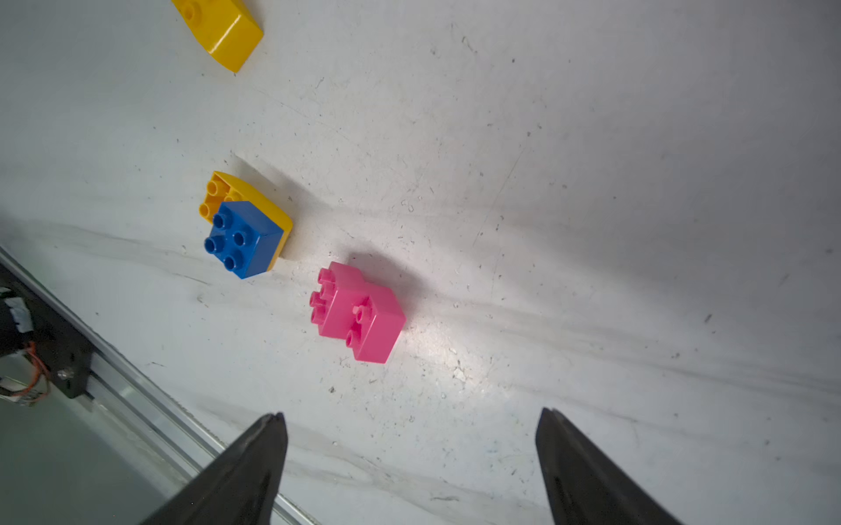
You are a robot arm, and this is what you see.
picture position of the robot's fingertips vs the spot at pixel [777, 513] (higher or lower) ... Higher
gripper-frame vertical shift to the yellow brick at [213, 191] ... 4.0 centimetres up
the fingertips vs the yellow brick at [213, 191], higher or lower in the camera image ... Lower
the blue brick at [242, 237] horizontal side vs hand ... Left
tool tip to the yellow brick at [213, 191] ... 18.6 centimetres
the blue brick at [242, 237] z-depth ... 17.0 centimetres
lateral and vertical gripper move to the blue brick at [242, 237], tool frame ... 9.7 centimetres left, 2.4 centimetres up
